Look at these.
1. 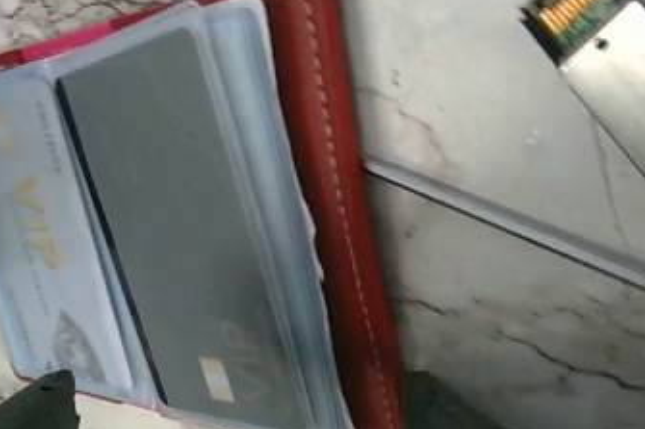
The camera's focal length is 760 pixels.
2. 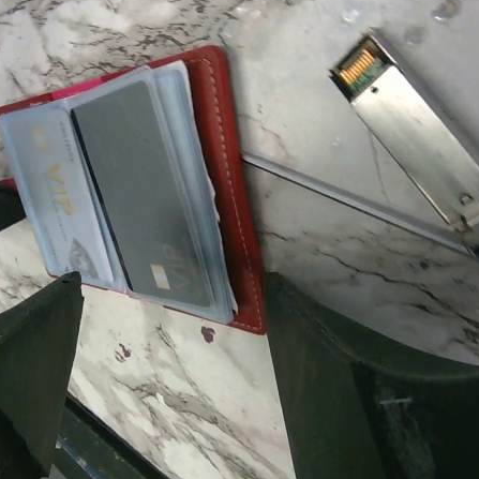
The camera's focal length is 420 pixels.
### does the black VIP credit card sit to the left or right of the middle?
left

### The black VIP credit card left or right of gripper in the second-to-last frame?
left

